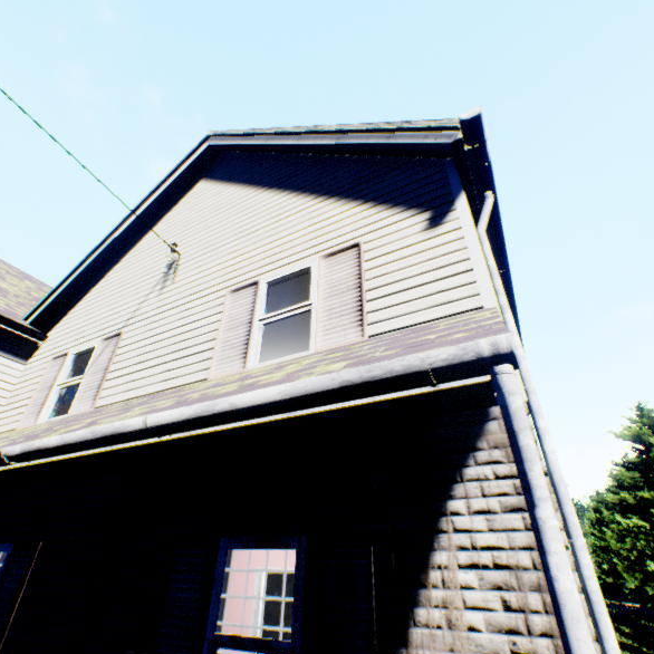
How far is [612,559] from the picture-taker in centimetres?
4246

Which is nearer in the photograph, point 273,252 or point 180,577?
point 180,577

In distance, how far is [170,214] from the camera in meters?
8.86

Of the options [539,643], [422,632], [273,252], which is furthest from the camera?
[273,252]

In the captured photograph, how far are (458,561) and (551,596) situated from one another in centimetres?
127

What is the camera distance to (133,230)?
9049 mm

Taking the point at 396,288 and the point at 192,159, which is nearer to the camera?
the point at 396,288

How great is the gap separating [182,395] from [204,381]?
3.46 feet

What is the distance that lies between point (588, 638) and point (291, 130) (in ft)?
24.3

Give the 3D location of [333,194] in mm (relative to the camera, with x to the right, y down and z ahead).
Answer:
(109, -2171, 5847)

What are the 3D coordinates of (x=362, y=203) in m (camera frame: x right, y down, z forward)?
(0.53, -1.86, 5.35)

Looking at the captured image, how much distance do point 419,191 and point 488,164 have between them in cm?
93

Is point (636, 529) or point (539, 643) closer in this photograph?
point (539, 643)

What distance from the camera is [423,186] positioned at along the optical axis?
16.0ft

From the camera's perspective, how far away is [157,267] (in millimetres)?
7713

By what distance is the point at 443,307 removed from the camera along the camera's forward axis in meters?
3.78

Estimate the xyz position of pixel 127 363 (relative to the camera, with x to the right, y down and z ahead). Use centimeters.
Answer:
(-349, 63, 636)

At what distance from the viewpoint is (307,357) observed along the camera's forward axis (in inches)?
158

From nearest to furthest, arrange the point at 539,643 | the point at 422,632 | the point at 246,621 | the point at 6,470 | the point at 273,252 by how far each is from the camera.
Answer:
1. the point at 539,643
2. the point at 422,632
3. the point at 6,470
4. the point at 273,252
5. the point at 246,621

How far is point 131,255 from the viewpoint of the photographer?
880cm

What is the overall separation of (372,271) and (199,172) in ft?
22.5

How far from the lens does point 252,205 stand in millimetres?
7009

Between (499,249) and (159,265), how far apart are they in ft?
22.1
